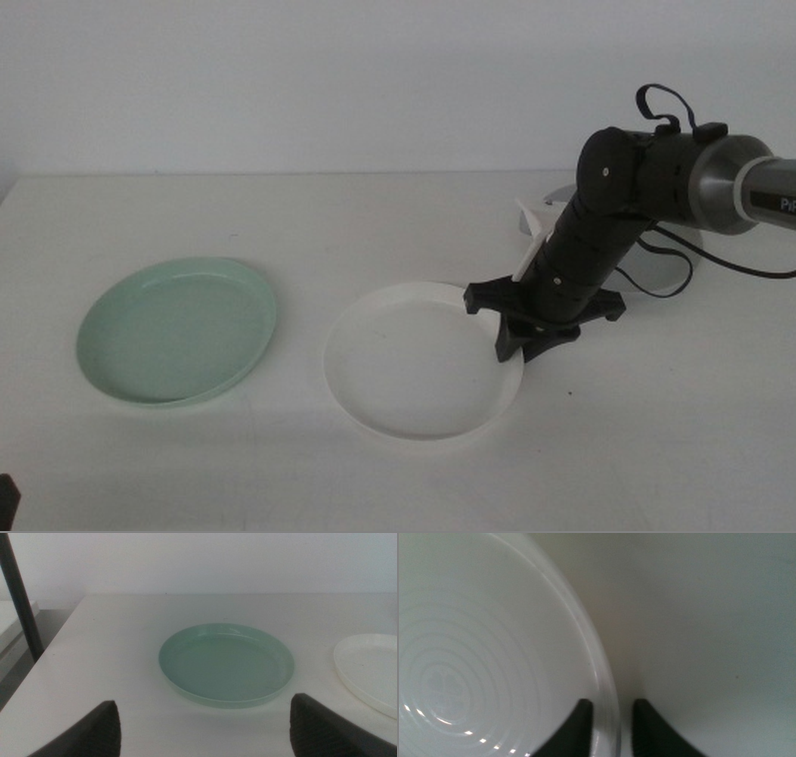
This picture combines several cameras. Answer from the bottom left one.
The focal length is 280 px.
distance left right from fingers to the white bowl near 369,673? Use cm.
Best guess: 23 cm right.
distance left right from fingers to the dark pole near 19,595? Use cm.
Best guess: 24 cm left.
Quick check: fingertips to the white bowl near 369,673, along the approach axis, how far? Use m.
About 0.25 m along the axis.
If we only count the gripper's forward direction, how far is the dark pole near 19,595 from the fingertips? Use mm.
Approximately 272 mm.
